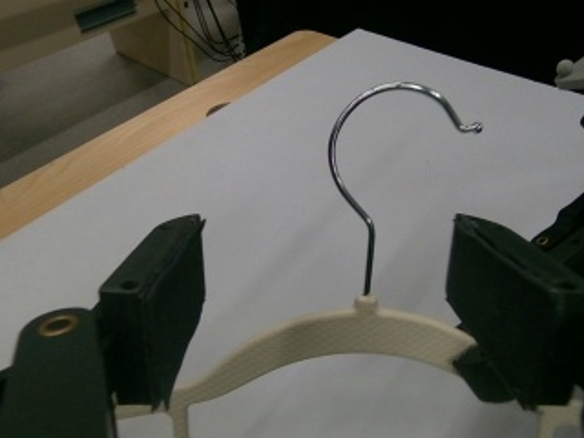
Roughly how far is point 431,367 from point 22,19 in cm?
140.9

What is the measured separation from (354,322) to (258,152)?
260 millimetres

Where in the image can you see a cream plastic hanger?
[327,331]

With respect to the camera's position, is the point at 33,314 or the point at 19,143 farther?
the point at 19,143

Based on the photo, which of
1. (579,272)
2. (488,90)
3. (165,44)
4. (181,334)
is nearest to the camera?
(181,334)

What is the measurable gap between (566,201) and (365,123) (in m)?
0.19

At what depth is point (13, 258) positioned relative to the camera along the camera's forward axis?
30.3 cm

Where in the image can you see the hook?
(333, 152)

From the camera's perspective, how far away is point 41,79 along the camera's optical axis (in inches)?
69.33

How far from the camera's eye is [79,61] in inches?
73.62

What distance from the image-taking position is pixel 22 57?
117.1 cm

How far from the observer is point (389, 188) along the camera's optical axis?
347 millimetres

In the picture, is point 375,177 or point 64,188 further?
point 64,188

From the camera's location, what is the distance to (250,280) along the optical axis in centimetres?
28.6

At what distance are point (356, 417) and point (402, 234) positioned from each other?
14.3 centimetres

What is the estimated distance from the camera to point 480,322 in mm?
90

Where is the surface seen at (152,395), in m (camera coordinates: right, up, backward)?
(-0.025, -0.031, -0.070)

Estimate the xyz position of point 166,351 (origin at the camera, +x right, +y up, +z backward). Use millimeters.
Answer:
(-24, -25, -75)

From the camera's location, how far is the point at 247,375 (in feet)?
0.54
